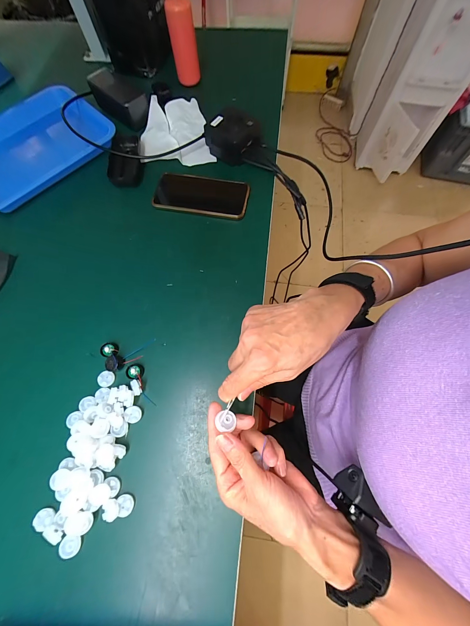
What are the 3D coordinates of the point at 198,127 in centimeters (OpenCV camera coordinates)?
(-7.4, -37.8, 49.8)

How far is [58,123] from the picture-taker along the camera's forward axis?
0.56 m

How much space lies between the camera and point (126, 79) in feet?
1.88

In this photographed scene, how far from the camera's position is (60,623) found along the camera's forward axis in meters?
0.26

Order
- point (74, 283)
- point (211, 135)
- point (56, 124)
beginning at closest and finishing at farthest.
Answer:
point (74, 283)
point (211, 135)
point (56, 124)

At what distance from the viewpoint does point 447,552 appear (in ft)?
0.54

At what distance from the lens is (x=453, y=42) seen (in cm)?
101.5

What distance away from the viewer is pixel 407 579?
0.726 feet

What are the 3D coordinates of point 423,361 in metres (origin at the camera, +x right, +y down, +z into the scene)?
(0.157, 0.041, 0.203)

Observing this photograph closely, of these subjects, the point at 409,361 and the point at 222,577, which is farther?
the point at 222,577

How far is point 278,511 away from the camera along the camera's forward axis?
206 mm

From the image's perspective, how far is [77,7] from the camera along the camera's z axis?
51.5 centimetres

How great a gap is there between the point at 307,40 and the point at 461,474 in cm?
252.5

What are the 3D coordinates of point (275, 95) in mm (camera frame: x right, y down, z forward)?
(157, -840, 946)

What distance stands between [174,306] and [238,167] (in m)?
0.30

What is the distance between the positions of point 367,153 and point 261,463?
1.79 meters

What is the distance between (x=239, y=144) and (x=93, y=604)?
2.171ft

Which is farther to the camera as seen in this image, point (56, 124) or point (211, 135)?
point (56, 124)

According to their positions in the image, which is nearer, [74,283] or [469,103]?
[74,283]

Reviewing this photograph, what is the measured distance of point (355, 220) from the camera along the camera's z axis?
142.0 cm

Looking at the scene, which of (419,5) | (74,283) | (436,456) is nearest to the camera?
(436,456)

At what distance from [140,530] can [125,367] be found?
190 millimetres

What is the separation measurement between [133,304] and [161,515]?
0.28 meters
